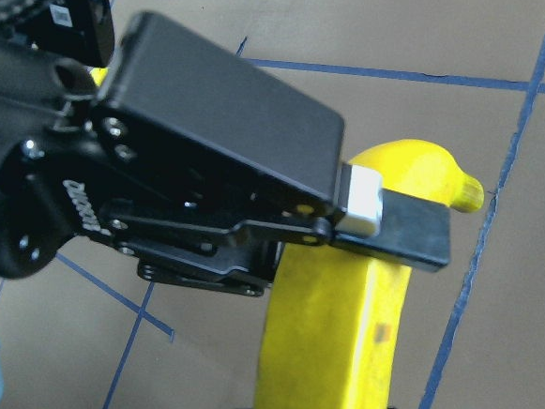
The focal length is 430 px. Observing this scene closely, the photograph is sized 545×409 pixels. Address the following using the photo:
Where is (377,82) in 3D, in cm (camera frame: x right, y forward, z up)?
(12.4, 50.8, 14.4)

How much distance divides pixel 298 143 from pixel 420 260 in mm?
56

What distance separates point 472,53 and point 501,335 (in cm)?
28.5

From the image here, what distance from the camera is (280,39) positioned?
0.61m

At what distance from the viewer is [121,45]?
0.346 feet

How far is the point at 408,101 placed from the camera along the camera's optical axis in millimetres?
482

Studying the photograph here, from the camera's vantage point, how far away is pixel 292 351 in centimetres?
14.6

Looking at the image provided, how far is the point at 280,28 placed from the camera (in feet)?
2.01

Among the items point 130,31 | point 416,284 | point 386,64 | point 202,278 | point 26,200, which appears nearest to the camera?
point 130,31

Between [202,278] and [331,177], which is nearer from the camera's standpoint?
[331,177]

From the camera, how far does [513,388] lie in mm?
370

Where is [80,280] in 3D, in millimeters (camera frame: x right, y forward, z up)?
(-323, 732, -127)

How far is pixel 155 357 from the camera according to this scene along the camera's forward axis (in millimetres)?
601

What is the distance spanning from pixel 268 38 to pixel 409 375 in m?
0.47

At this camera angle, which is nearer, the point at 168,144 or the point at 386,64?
the point at 168,144

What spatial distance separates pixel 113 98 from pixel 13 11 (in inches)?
2.03

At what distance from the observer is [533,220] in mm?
390

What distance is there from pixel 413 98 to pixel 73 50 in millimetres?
388

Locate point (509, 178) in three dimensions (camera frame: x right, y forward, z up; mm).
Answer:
(224, 408, 24)

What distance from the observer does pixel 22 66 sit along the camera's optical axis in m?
0.12

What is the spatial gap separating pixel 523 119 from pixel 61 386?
2.434 ft

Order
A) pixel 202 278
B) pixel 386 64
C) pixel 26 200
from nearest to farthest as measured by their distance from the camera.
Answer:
pixel 26 200 < pixel 202 278 < pixel 386 64

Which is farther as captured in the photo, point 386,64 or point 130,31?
point 386,64
